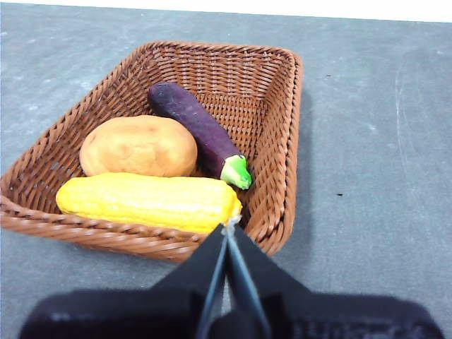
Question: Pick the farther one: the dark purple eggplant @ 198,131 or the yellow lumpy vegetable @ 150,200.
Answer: the dark purple eggplant

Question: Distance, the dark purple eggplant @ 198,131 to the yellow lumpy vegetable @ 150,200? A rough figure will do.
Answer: about 9 cm

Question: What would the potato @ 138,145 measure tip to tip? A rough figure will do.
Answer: about 9 cm

